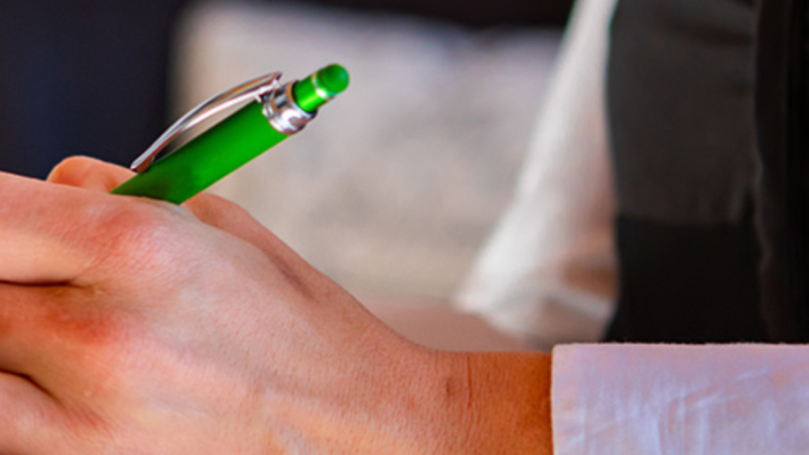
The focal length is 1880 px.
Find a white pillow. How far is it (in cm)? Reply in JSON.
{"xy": [377, 136], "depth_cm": 122.0}
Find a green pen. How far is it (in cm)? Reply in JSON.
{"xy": [230, 134], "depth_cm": 42.0}
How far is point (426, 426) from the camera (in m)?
0.42
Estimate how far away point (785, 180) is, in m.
0.54
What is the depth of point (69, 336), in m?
0.40
